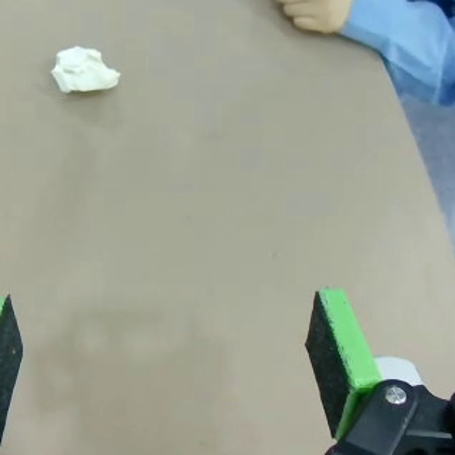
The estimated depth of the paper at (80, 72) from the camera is 50 cm.
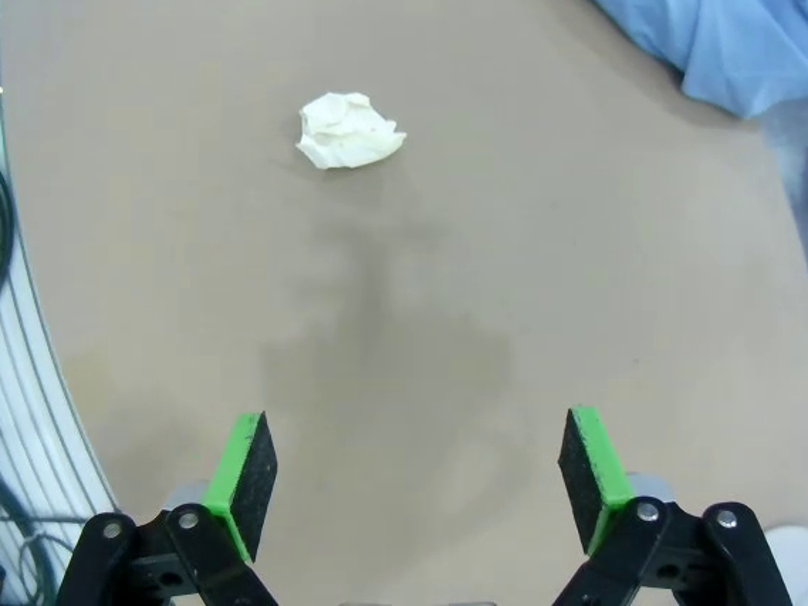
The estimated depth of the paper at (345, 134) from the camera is 32 cm.
